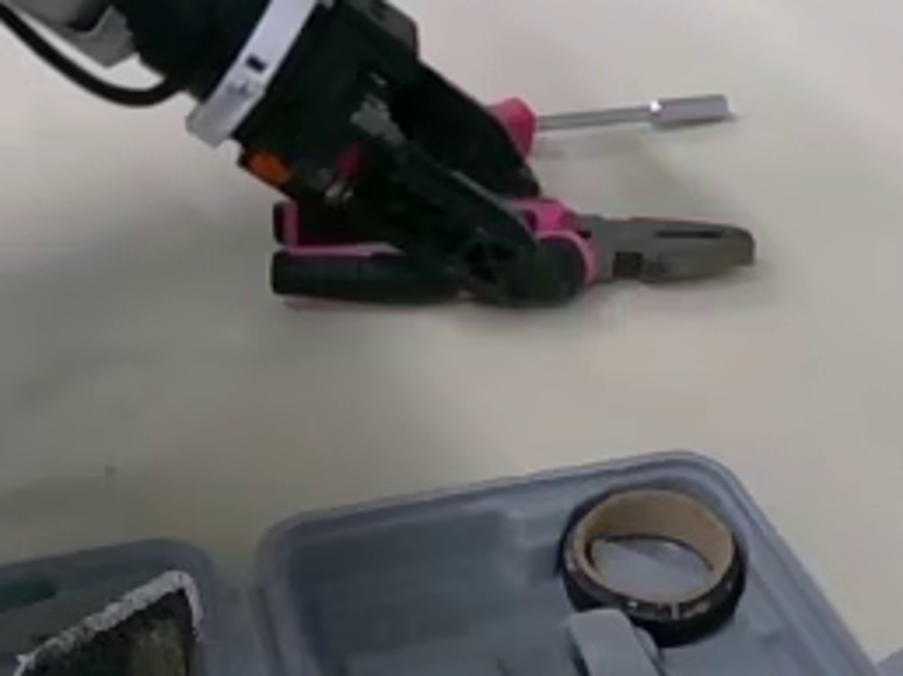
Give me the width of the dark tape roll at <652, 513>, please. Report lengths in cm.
roughly 4.3 cm
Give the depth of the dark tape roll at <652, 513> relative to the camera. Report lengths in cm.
roughly 33.6 cm
